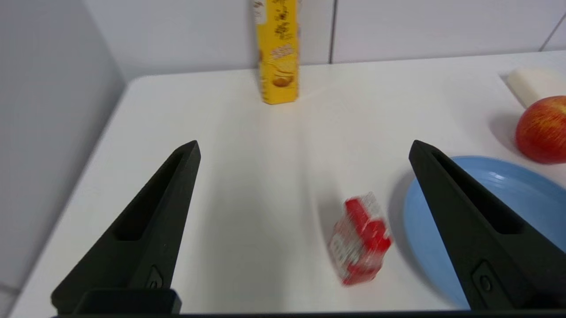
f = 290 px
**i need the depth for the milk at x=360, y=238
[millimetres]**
226

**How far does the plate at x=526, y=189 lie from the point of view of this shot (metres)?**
0.332

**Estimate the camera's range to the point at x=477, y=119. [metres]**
0.429

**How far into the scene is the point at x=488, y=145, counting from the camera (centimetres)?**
39.4

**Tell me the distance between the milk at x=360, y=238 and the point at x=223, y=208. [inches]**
7.1

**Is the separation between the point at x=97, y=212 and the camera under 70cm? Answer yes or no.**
yes

